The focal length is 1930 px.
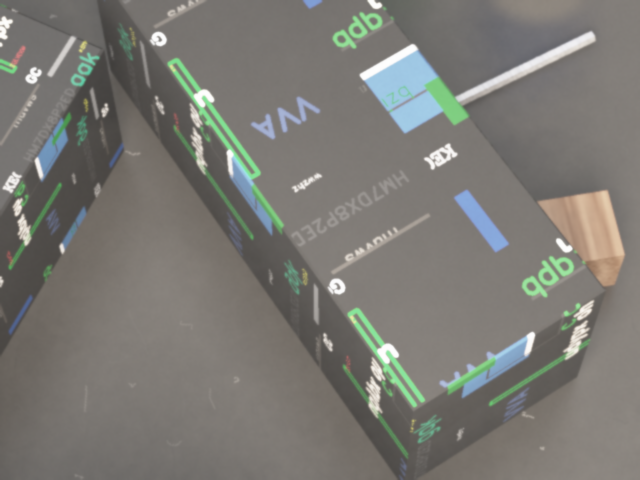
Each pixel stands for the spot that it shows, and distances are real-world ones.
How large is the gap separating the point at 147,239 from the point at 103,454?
7.9 cm

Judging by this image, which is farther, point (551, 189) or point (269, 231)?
point (551, 189)

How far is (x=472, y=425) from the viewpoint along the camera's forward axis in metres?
0.618

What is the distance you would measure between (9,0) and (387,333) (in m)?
0.224

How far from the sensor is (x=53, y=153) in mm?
616

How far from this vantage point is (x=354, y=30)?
2.031 ft

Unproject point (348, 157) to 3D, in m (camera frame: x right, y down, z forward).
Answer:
(0.009, -0.026, 0.600)

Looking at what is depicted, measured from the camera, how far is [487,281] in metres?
0.582

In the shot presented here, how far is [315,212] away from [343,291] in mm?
28

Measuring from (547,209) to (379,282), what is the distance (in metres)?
0.091

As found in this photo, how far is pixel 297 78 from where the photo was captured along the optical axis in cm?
61.2

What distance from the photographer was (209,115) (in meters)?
0.606

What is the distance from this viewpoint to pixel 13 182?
1.966 ft

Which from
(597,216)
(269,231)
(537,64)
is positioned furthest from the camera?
(537,64)

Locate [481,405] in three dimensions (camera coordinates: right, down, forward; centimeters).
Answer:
(5.0, 5.2, 60.5)

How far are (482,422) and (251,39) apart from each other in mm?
143

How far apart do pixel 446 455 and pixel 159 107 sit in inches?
5.98

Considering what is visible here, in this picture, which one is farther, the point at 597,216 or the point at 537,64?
the point at 537,64

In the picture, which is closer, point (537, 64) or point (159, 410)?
point (159, 410)

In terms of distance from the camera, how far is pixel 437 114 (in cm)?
60.6

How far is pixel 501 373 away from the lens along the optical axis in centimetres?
58.8

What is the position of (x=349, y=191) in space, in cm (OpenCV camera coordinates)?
(0.9, -1.5, 59.5)

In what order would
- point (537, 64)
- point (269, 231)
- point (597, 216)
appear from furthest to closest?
point (537, 64) > point (597, 216) > point (269, 231)
